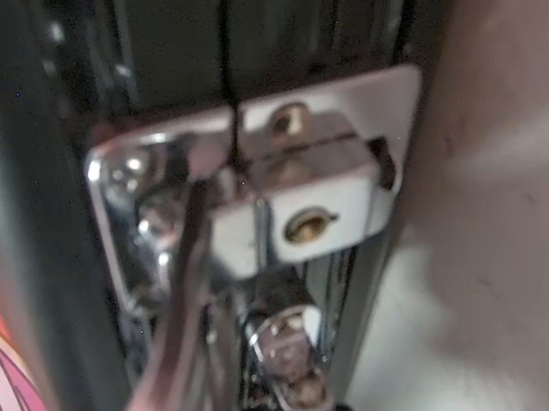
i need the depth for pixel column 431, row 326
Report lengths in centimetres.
11.1 centimetres.
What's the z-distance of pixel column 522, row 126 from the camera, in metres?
0.074 metres.
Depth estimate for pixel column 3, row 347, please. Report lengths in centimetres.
68.1 centimetres.
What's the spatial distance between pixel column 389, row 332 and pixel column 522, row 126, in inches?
2.6 inches.
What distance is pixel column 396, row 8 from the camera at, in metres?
0.062 metres.
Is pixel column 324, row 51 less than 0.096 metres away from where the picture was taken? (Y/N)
Y.
